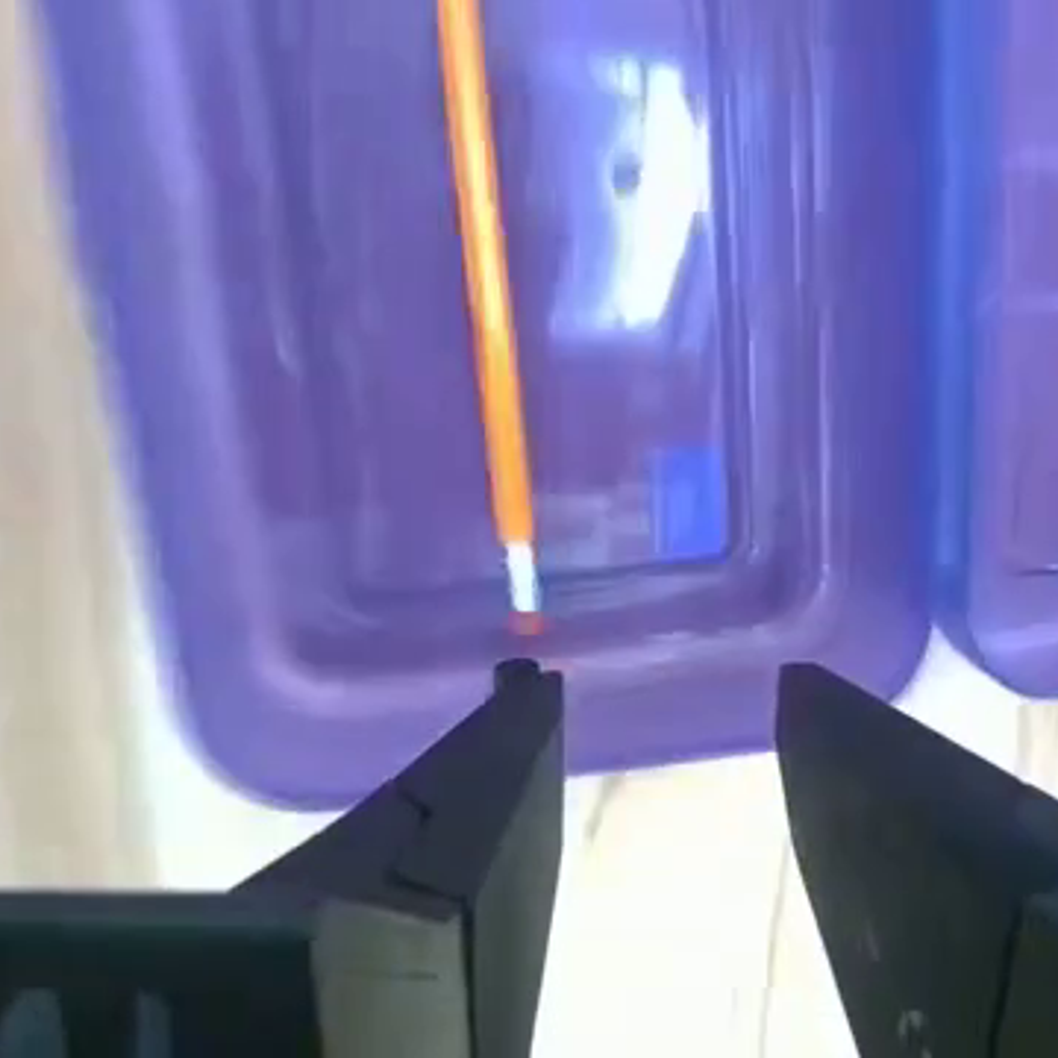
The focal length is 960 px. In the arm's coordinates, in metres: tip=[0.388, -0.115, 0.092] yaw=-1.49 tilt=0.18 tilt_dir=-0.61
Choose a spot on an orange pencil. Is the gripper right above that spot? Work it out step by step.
Orange pencil: pixel (498, 412)
Going straight down, the gripper lands at: (581, 520)
Offset right in the picture ≈ -0.017 m
Offset up in the picture ≈ 0.023 m
Picture right, in the arm's axes = (cos(yaw), sin(yaw)) = (cos(-1.49), sin(-1.49)) = (0.081, -0.997)
Picture up, in the arm's axes = (-sin(yaw), cos(yaw)) = (0.997, 0.081)
Move = offset right · picture right + offset up · picture up = -0.017 · (0.081, -0.997) + 0.023 · (0.997, 0.081) = (0.022, 0.019) m
Target = tip + move = (0.388, -0.115) + (0.022, 0.019) = (0.410, -0.096) m
Length of the move = √(0.022² + 0.019²) = 0.029 m
Lined up (within 0.02 m)? 0.029 ≥ 0.02, so no
